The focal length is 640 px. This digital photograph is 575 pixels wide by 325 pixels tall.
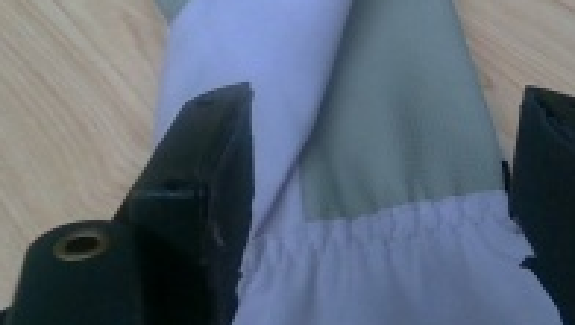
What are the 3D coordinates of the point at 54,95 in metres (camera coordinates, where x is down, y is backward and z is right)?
(-0.024, -0.225, -0.081)

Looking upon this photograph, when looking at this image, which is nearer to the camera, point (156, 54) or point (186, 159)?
point (186, 159)

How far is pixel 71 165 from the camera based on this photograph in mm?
212

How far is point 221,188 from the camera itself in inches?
3.08

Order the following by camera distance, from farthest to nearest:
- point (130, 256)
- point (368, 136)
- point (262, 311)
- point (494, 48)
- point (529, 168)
1. point (494, 48)
2. point (368, 136)
3. point (262, 311)
4. point (529, 168)
5. point (130, 256)

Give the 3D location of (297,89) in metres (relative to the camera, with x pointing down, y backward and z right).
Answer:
(-0.020, -0.174, 0.003)

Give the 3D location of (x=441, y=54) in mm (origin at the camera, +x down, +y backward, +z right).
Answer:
(-33, -190, 47)

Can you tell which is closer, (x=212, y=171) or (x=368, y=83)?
(x=212, y=171)

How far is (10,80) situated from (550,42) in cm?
19.3

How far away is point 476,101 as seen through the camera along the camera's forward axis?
0.183 m

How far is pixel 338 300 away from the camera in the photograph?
6.02 inches

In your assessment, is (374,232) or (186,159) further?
(374,232)

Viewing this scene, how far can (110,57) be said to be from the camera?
231 mm

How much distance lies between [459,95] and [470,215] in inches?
1.48

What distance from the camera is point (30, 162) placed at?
214 mm

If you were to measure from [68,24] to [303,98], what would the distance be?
0.114 meters

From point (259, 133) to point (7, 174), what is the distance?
0.308ft

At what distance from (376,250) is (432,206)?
0.065 ft

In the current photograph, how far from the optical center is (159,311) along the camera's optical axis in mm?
76

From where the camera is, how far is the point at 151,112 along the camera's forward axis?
0.219 meters

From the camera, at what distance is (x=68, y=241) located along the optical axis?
7.0cm

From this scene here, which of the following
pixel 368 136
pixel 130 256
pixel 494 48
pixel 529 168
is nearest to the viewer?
pixel 130 256

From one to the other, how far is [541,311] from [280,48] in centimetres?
9.5
